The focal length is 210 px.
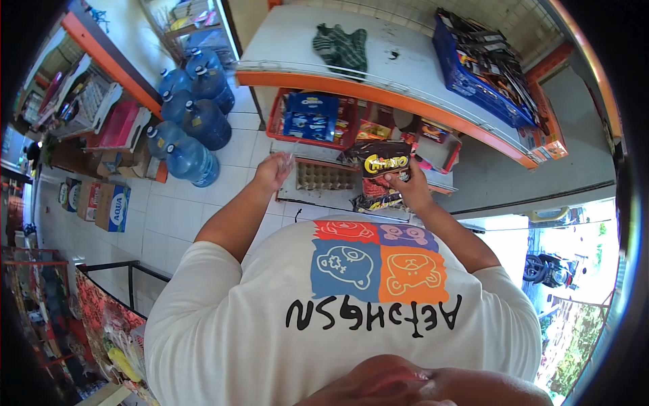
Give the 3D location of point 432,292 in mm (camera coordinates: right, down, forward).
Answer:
(121, 88, 178)

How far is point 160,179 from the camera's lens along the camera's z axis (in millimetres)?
1339

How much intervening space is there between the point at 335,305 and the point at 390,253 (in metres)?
0.087

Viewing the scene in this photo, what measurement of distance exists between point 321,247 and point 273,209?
115.4 centimetres

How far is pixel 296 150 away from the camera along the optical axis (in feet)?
2.727

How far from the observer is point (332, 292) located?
0.186 meters

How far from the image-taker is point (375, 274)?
0.659ft

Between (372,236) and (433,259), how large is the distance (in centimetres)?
8.2

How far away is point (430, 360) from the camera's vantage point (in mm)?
121

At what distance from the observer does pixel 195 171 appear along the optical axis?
111.7 cm

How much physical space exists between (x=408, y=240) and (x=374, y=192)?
22.7 centimetres

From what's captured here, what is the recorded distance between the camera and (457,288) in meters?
0.176

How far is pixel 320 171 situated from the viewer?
125.8 centimetres

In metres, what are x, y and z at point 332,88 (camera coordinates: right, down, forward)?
(0.032, -0.219, 0.336)

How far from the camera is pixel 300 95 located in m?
0.671

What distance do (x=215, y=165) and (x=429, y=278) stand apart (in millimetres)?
1457

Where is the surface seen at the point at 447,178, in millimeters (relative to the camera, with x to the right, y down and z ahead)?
(655, -145, 873)

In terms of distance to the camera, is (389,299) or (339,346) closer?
(339,346)

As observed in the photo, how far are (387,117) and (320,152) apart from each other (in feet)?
1.162
